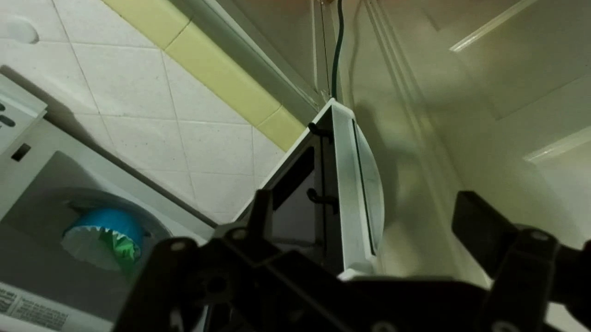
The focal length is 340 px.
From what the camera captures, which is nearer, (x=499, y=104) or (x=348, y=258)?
(x=348, y=258)

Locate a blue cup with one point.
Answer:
[104, 235]

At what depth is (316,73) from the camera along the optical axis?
68.9 centimetres

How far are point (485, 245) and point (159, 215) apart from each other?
537 mm

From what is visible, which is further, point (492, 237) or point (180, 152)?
point (180, 152)

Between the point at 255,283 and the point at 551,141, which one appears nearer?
the point at 255,283

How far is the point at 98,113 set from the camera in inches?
18.97

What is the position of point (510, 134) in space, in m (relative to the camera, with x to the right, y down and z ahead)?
(0.341, -0.053, 0.544)

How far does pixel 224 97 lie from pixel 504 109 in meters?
0.466

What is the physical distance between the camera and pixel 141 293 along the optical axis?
0.087m

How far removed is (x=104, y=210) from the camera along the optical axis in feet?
1.748

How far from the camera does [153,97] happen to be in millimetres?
460

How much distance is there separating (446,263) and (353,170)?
6.04 inches

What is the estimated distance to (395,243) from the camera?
445 millimetres

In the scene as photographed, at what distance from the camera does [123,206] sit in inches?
21.61

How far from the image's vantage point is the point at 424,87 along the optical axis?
742 millimetres

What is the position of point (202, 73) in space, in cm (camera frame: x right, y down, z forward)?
(-12.1, -11.9, 43.1)

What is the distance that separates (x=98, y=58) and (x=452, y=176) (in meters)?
0.527
